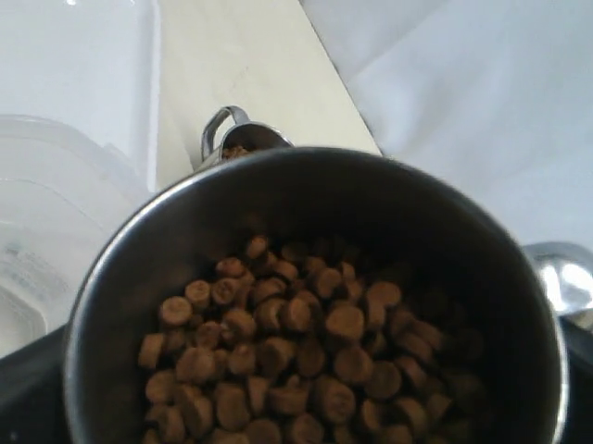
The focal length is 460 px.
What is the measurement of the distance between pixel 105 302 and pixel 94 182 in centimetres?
9.7

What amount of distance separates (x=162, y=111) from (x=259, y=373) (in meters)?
0.379

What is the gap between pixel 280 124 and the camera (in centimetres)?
50.7

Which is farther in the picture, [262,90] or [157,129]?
[262,90]

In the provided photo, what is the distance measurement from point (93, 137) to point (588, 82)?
0.439 meters

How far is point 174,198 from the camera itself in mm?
104

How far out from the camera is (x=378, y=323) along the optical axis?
0.104m

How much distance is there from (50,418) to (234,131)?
0.288 m

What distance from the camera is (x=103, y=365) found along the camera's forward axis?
0.297 feet

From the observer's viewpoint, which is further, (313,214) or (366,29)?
(366,29)

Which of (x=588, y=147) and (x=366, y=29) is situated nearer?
(x=588, y=147)

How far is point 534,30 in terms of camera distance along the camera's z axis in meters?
0.448

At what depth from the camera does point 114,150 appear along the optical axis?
365 mm

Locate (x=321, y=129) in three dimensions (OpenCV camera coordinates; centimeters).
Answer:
(3.0, -8.9, 54.9)

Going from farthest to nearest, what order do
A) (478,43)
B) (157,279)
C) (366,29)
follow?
1. (366,29)
2. (478,43)
3. (157,279)

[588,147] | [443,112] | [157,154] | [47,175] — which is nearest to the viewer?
[47,175]

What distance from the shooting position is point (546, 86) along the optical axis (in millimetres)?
452

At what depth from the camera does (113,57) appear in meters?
0.404

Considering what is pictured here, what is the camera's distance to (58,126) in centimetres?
16.0

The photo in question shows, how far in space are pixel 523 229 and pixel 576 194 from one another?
0.212 ft

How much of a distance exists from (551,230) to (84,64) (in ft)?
1.562

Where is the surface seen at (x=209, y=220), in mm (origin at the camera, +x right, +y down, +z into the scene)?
(-22, 4, 117)

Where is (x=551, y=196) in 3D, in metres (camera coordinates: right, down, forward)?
(0.263, -0.007, 0.473)
